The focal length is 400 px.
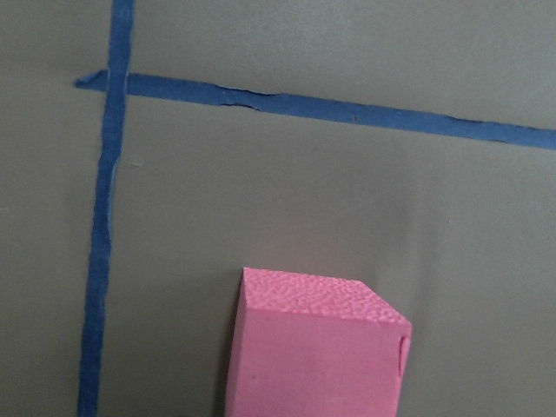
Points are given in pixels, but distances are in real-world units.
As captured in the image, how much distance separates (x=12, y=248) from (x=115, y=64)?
0.322 feet

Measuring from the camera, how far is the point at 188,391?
20.1cm

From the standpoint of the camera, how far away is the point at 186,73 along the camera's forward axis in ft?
0.621

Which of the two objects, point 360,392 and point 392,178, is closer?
point 360,392

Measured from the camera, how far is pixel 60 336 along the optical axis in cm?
19.3

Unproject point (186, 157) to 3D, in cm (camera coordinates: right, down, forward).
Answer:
(-4.4, -2.4, 19.2)

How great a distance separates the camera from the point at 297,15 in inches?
7.58

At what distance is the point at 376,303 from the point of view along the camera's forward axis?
0.544 feet

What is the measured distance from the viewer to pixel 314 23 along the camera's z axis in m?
0.194

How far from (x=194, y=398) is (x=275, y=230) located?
9.4 centimetres

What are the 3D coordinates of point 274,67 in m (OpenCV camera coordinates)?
(-0.002, -0.067, 0.193)

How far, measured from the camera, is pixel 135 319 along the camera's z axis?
19.6 cm

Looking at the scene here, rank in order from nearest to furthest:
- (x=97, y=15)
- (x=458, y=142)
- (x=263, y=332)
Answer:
(x=263, y=332) < (x=97, y=15) < (x=458, y=142)

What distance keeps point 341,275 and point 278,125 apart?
8.2 cm

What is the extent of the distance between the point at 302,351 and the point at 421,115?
131mm

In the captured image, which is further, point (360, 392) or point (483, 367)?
point (483, 367)

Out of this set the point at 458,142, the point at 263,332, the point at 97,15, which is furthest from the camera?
the point at 458,142

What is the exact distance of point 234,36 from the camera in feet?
0.624

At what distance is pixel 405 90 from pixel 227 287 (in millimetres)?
132

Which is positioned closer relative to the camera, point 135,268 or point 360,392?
point 360,392

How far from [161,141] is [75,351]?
0.360ft

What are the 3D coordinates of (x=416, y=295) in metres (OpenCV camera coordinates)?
(0.072, 0.046, 0.209)

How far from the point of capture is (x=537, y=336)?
0.718 feet
